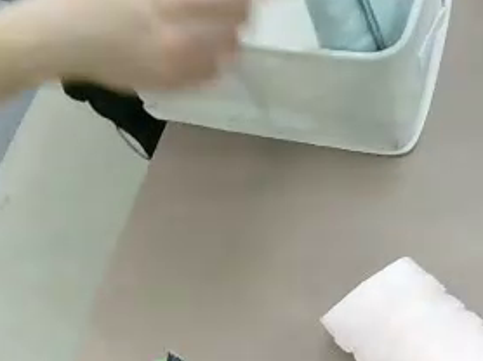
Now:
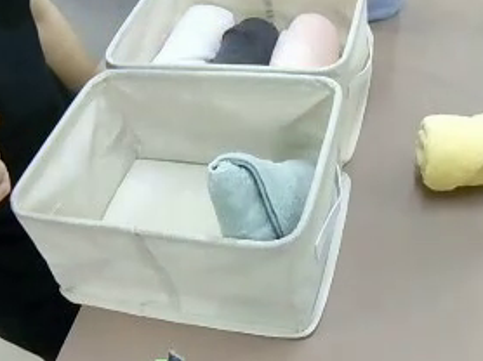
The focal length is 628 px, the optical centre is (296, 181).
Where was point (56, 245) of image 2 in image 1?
hidden
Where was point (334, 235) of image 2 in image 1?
[436, 43]
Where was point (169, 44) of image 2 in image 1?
out of view
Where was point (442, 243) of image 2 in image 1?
out of view
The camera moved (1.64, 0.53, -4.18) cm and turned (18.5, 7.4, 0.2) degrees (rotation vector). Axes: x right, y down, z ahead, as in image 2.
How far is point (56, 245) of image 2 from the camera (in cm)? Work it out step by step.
Match in image 1: hidden, so can't triangulate
Depth by eye ~ 54.7 cm
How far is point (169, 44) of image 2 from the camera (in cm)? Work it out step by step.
Match in image 1: out of view, so can't triangulate
Depth by eye ~ 80.6 cm
